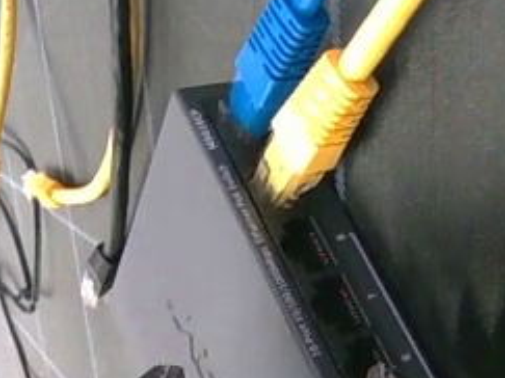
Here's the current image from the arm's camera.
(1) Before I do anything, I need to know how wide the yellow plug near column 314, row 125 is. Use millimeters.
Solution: About 15 millimeters.
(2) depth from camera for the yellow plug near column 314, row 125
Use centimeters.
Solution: About 15.2 centimeters.
